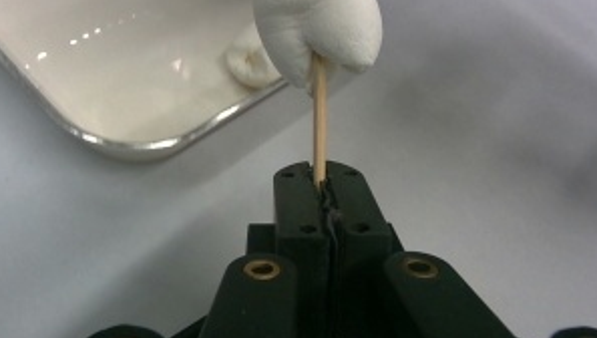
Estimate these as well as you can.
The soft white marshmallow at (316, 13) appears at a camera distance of 94 millimetres.
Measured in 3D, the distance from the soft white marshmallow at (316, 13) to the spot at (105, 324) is 99 millimetres.
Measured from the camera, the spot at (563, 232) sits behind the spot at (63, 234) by 62 millimetres.
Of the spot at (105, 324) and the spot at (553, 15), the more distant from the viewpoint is the spot at (553, 15).
